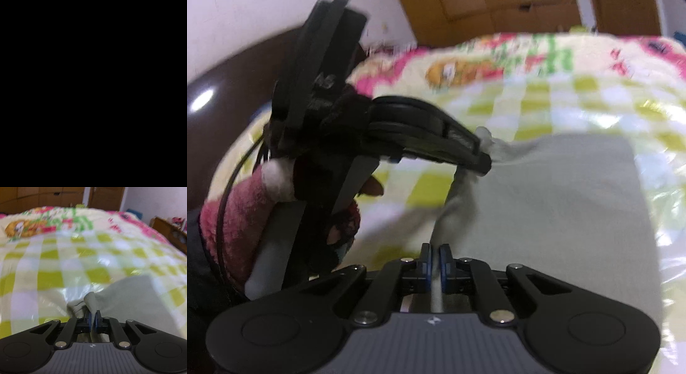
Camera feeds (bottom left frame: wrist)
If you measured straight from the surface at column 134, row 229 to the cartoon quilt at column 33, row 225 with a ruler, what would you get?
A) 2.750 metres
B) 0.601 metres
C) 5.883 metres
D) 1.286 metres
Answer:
B
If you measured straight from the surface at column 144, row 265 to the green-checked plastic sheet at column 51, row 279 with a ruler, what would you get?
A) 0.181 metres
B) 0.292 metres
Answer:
B
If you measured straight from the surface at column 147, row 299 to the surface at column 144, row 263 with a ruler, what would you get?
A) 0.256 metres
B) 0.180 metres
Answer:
B
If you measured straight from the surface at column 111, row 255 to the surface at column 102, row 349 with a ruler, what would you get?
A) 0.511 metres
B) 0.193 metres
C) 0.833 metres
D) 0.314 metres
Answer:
D
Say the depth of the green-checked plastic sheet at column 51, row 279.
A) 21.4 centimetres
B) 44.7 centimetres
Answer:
A
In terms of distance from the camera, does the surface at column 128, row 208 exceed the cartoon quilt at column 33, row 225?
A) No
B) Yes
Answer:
B
